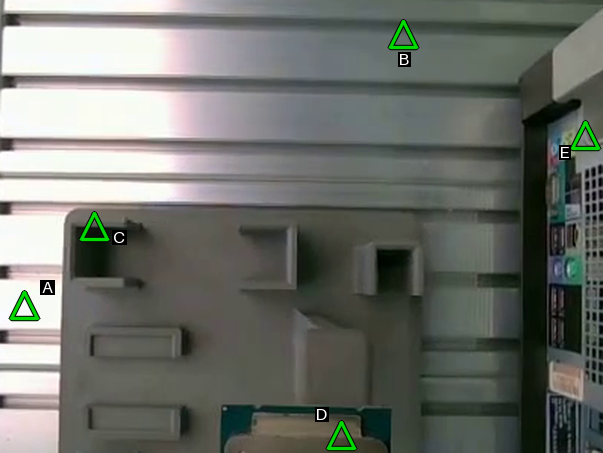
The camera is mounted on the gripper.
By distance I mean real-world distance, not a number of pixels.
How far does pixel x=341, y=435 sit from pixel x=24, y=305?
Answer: They're about 27.5 cm apart.
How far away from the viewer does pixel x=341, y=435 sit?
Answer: The camera is 15.4 cm from pixel x=341, y=435.
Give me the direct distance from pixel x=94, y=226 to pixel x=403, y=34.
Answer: Somewhere around 22.4 cm.
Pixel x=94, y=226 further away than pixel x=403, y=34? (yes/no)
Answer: No
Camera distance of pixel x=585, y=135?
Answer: 32.6 cm.
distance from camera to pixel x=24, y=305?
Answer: Close to 36.0 cm.
